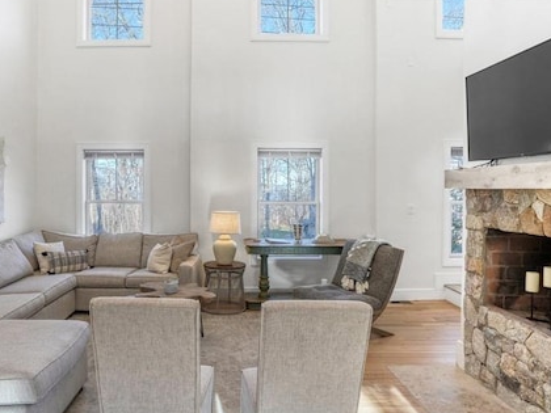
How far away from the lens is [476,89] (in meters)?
3.42

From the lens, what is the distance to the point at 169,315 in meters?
1.71

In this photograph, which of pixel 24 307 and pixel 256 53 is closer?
pixel 24 307

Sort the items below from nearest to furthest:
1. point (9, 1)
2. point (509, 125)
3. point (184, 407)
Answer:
point (184, 407)
point (509, 125)
point (9, 1)

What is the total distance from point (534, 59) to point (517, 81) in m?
0.18

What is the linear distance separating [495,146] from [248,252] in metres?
2.94

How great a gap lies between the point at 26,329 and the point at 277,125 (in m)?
3.95

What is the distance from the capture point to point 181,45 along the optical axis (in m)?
5.72

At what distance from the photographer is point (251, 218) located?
5760 mm

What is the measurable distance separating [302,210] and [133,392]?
4.29 meters

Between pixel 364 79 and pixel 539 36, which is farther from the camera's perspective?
pixel 364 79

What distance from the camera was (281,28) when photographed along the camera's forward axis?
18.9ft

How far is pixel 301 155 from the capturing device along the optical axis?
19.3 ft

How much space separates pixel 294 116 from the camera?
18.9ft

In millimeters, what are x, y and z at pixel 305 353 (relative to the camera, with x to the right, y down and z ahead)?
(113, 594, 1824)

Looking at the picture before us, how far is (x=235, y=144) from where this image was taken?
5670 mm

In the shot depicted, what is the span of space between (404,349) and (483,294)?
99cm

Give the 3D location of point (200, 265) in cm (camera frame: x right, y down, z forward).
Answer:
(-89, 69, 512)

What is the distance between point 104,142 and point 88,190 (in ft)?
2.29

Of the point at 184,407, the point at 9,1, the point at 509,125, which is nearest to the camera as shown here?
the point at 184,407

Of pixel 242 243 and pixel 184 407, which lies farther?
pixel 242 243

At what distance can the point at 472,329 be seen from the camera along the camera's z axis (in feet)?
11.6

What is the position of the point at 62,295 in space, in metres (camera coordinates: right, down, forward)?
(-2.14, 0.90, 4.21)
